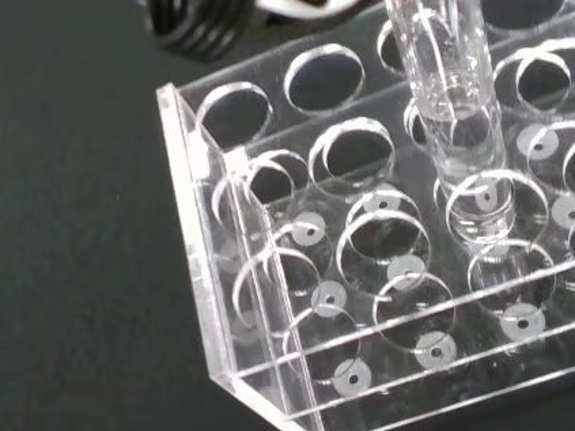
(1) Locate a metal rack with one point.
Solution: Not in this picture
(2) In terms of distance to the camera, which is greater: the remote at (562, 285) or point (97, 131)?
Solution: Can't see any remote
(3) Depth of the rack at (264, 386) from the viewer, in centimetres? Just the number.
Solution: 18.3
